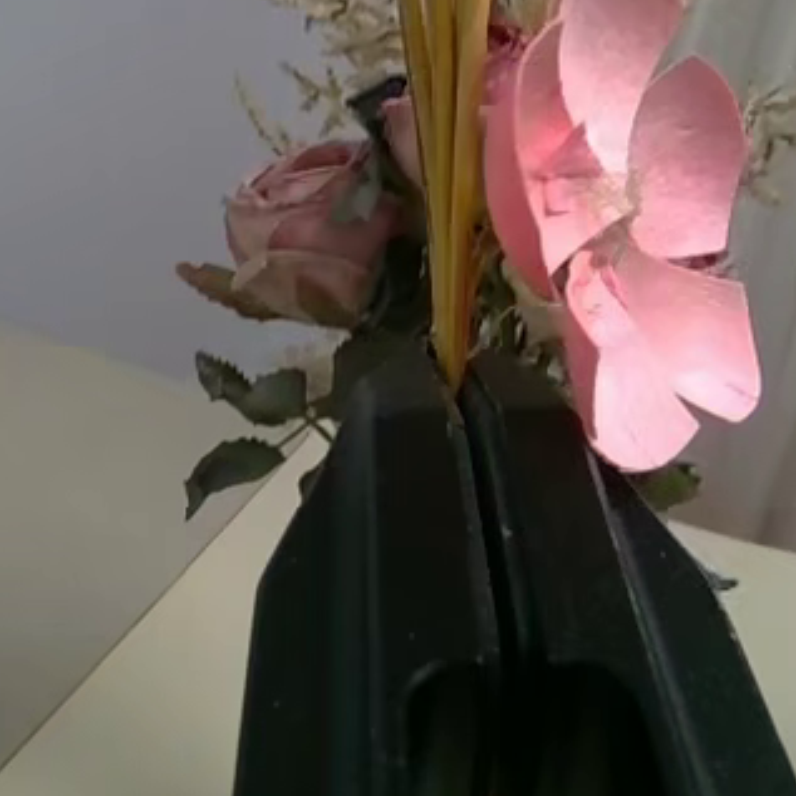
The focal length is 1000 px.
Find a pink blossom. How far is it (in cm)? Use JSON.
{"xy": [616, 156], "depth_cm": 9.5}
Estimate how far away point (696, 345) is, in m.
0.095
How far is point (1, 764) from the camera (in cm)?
35.0
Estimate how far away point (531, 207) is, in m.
0.088
